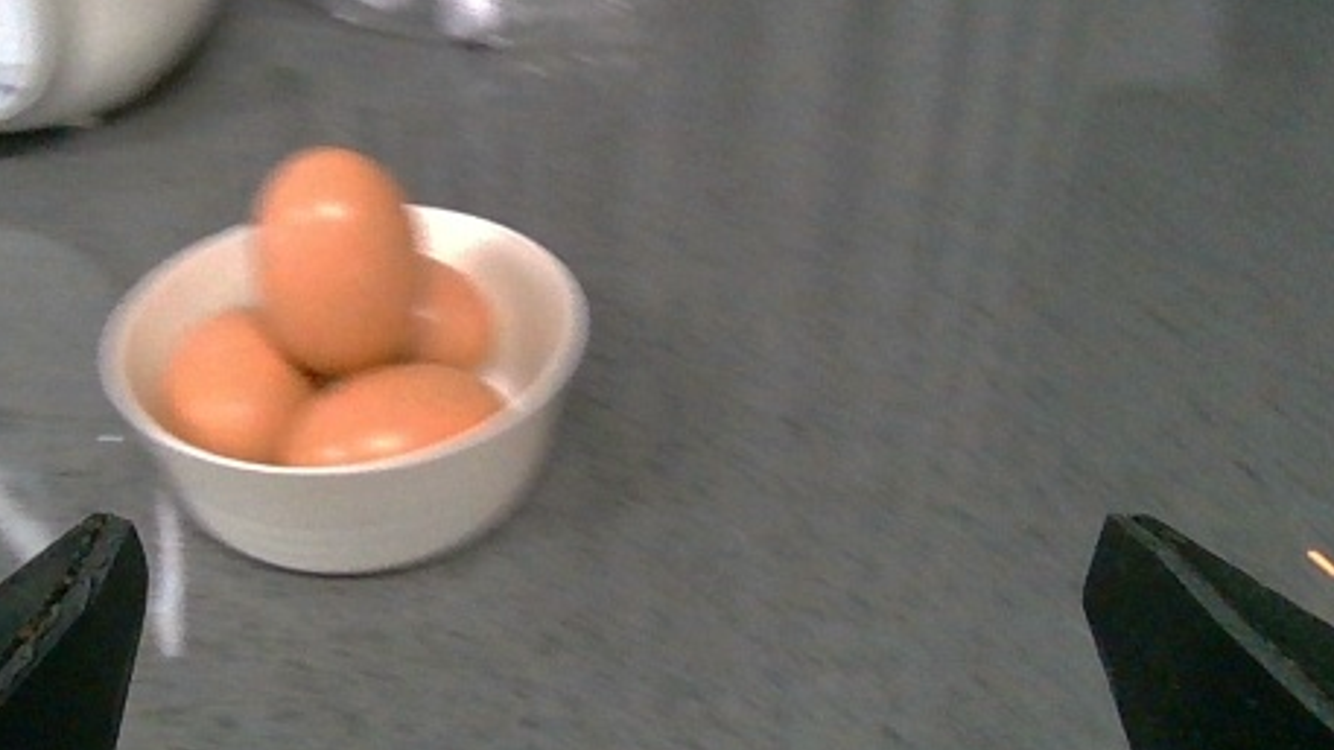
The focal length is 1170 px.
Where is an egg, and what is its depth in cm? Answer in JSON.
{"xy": [378, 415], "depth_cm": 27.5}
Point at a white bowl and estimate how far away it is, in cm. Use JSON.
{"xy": [378, 517], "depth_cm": 26.9}
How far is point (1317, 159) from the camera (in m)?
0.462
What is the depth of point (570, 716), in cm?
25.0
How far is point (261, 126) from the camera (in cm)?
52.6
